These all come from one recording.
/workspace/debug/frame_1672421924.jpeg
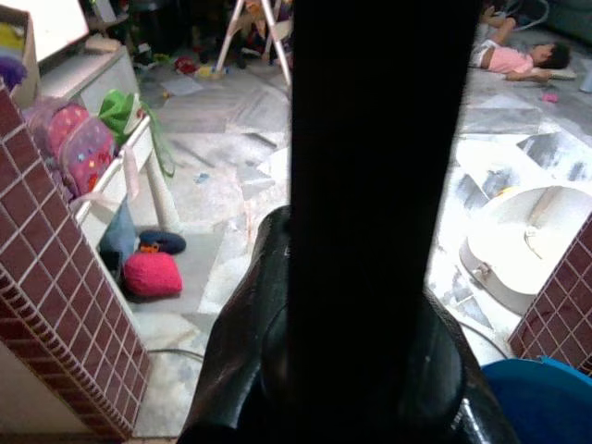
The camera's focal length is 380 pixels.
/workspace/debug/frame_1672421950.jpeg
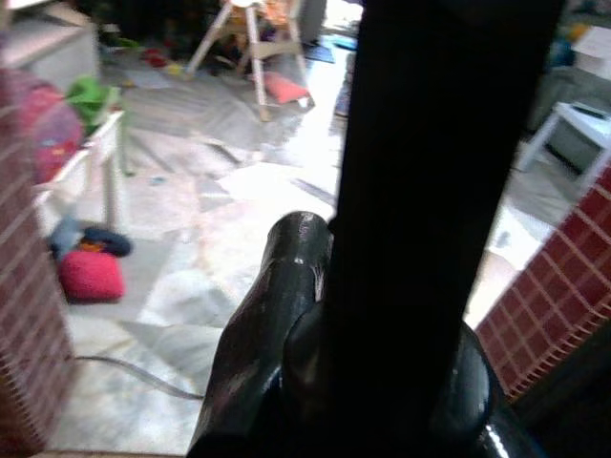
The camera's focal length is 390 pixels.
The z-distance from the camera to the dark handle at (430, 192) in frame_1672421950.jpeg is 49 millimetres.
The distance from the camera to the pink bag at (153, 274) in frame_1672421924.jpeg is 1013 millimetres.
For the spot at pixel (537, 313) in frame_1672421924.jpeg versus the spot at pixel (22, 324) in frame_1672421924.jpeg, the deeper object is the spot at pixel (537, 313) in frame_1672421924.jpeg.
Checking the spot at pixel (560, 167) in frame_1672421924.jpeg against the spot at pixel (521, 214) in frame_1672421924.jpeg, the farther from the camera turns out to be the spot at pixel (560, 167) in frame_1672421924.jpeg.
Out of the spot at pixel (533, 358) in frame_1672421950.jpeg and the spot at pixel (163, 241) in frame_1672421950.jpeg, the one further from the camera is the spot at pixel (163, 241) in frame_1672421950.jpeg.
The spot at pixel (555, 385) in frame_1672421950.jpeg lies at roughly 697 millimetres from the camera.
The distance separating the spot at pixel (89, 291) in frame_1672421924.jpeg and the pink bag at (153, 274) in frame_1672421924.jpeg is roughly 371 millimetres.
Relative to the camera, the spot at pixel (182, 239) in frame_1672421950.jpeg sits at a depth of 1241 millimetres.
